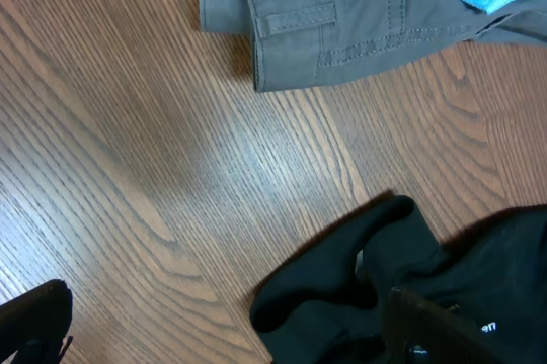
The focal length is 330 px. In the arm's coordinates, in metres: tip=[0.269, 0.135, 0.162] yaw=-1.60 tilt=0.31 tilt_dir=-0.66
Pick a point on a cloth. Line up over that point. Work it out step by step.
Cloth: pixel (316, 308)
Going straight down, the gripper lands at: (188, 181)
Error right in the picture ≈ 0.106 m
Error up in the picture ≈ -0.110 m
Picture right, in the arm's axes = (cos(yaw), sin(yaw)) = (cos(-1.60), sin(-1.60)) = (-0.029, -1.000)
Picture up, in the arm's axes = (-sin(yaw), cos(yaw)) = (1.000, -0.029)
Move = error right × picture right + error up × picture up = 0.106 × (-0.029, -1.000) + (-0.110) × (1.000, -0.029) = (-0.113, -0.103) m
Target = tip + move = (0.269, 0.135) + (-0.113, -0.103) = (0.156, 0.032) m
Distance to move = √((-0.113)² + (-0.103)²) = 0.153 m
Lined up before the move (within 0.02 m)? 0.153 ≥ 0.02, so no
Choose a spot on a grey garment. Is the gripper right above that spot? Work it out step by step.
Grey garment: pixel (327, 41)
Going straight down, the gripper lands at: (188, 181)
Error right in the picture ≈ 0.077 m
Error up in the picture ≈ 0.094 m
Picture right, in the arm's axes = (cos(yaw), sin(yaw)) = (cos(-1.60), sin(-1.60)) = (-0.029, -1.000)
Picture up, in the arm's axes = (-sin(yaw), cos(yaw)) = (1.000, -0.029)
Move = error right × picture right + error up × picture up = 0.077 × (-0.029, -1.000) + 0.094 × (1.000, -0.029) = (0.092, -0.080) m
Target = tip + move = (0.269, 0.135) + (0.092, -0.080) = (0.361, 0.055) m
Distance to move = √(0.092² + (-0.080)²) = 0.122 m
Lined up (within 0.02 m)? 0.122 ≥ 0.02, so no
